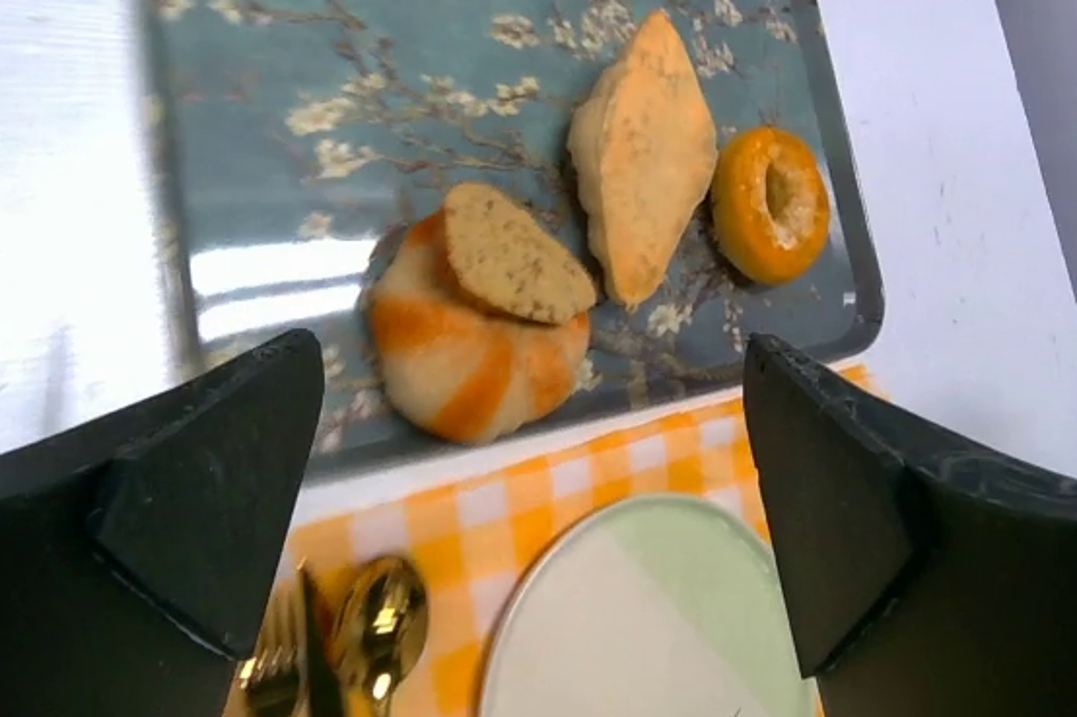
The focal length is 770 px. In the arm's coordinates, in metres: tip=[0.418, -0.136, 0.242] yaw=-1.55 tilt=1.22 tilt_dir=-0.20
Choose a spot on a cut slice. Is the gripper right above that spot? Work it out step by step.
Cut slice: at (508, 265)
Where the gripper would land: (284, 418)
Offset right in the image ≈ 0.078 m
Offset up in the image ≈ 0.067 m
Image right, in the arm's axes = (cos(yaw), sin(yaw)) = (cos(-1.55), sin(-1.55)) = (0.021, -1.000)
Image up, in the arm's axes = (-sin(yaw), cos(yaw)) = (1.000, 0.021)
Move = offset right × image right + offset up × image up = 0.078 × (0.021, -1.000) + 0.067 × (1.000, 0.021) = (0.069, -0.077) m
New position = tip + move = (0.418, -0.136) + (0.069, -0.077) = (0.487, -0.213) m
Distance to move = √(0.069² + (-0.077)²) = 0.103 m
Lined up (within 0.02 m)? 0.103 ≥ 0.02, so no
